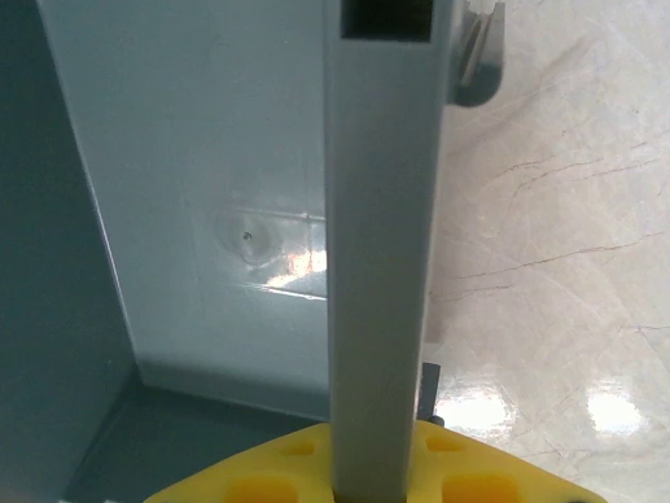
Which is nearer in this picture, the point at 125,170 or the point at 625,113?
the point at 625,113

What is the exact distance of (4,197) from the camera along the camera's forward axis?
17.3cm

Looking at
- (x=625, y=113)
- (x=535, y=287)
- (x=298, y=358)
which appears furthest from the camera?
(x=298, y=358)

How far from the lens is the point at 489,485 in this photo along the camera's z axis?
0.068 meters

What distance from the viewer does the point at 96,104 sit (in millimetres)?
195

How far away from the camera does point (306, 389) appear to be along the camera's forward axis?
22.7 cm

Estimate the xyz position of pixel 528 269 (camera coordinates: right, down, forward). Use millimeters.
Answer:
(72, 7, 185)

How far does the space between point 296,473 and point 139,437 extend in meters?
0.181

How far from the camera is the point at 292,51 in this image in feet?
0.563

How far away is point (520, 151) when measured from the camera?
0.173 meters

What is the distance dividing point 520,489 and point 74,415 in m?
0.194

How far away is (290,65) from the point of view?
174 millimetres

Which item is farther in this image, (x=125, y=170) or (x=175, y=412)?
(x=175, y=412)

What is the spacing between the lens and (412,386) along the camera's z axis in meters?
0.063

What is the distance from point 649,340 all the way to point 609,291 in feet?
0.081

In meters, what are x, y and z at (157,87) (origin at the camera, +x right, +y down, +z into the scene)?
(-0.065, -0.060, 0.189)

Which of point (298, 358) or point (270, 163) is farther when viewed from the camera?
point (298, 358)

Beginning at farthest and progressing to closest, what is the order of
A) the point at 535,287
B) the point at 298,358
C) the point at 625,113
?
the point at 298,358 → the point at 535,287 → the point at 625,113

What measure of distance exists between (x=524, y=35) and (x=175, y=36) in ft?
0.387

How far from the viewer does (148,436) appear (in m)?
0.226

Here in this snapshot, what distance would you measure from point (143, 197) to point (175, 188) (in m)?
0.015

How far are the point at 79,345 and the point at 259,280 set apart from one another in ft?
0.250

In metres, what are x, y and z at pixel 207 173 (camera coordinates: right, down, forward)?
(-0.049, -0.030, 0.199)
